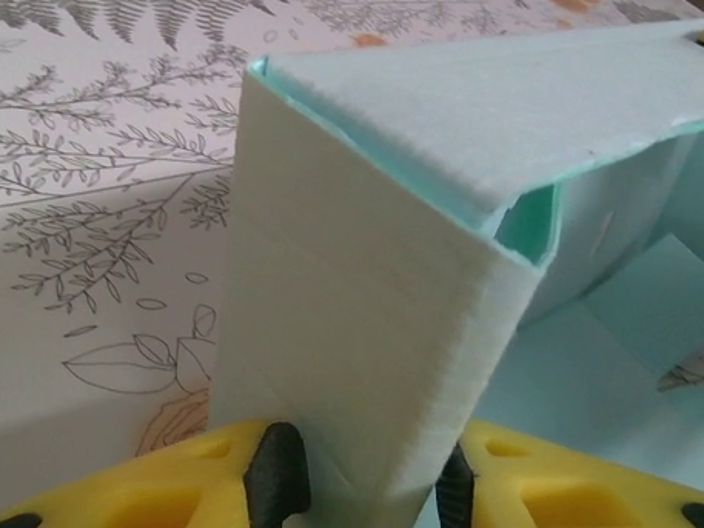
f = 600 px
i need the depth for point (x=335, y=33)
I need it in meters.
0.299 m
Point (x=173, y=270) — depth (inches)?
6.8 in
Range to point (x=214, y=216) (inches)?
7.5 in
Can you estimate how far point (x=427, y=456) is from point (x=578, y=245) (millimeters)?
137 mm
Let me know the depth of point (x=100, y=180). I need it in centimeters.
18.5 cm
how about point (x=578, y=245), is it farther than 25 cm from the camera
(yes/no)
no
